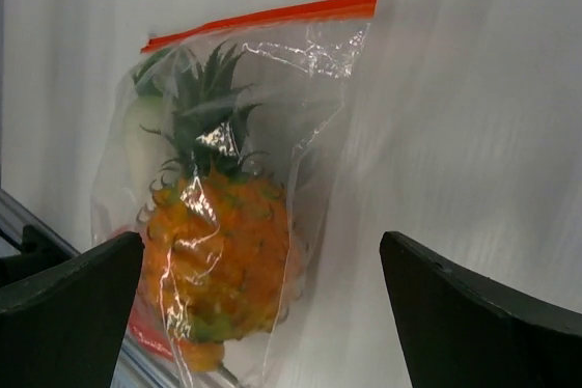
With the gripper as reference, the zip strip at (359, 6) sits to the right.
